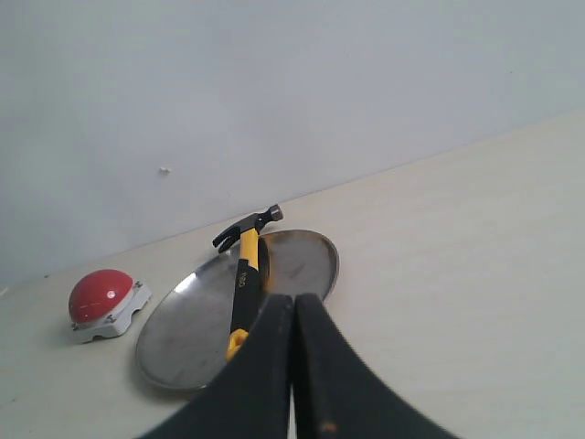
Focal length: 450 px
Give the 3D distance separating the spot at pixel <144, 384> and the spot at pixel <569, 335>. 408mm
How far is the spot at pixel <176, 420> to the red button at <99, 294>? 574mm
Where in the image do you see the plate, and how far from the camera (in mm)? <192, 329>, 536mm
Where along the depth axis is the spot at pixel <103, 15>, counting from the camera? 634mm
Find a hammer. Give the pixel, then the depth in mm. <245, 274>, 512mm
